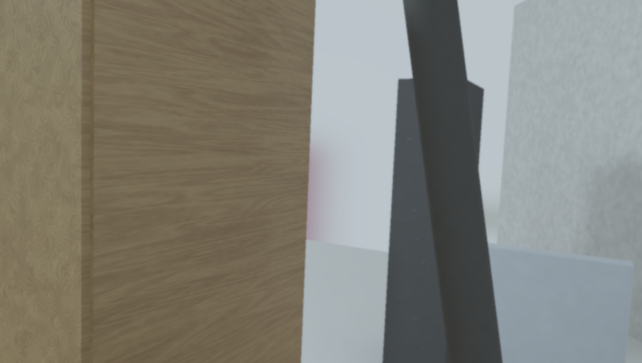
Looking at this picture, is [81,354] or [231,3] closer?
[81,354]

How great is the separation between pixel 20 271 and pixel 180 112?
0.17 meters

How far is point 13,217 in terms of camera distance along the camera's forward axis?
38.3 cm

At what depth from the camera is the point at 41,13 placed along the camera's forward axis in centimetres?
35.3

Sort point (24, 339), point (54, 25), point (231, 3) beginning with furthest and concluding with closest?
point (231, 3) > point (24, 339) > point (54, 25)

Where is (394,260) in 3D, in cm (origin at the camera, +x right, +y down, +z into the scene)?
(34.3, 37.1, 240.7)

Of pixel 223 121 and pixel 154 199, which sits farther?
pixel 223 121

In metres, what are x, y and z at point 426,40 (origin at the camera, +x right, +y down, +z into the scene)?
(0.097, -0.130, 0.474)

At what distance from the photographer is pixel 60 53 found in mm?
345

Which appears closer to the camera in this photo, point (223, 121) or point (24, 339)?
point (24, 339)

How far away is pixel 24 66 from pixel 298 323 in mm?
392

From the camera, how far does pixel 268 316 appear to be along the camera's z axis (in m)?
0.55

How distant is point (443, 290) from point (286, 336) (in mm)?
193

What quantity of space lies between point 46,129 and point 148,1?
0.385 feet

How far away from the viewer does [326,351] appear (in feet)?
9.10

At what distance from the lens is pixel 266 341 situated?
1.797ft

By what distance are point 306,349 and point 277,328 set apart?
2342 millimetres

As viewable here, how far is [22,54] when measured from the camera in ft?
1.20

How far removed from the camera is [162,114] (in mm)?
395

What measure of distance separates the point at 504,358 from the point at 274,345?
5.779ft

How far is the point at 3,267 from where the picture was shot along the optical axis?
394 mm

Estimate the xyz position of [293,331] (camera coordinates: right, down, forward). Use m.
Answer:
(-0.032, 0.173, 0.595)

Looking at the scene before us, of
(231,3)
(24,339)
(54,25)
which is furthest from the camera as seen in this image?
(231,3)
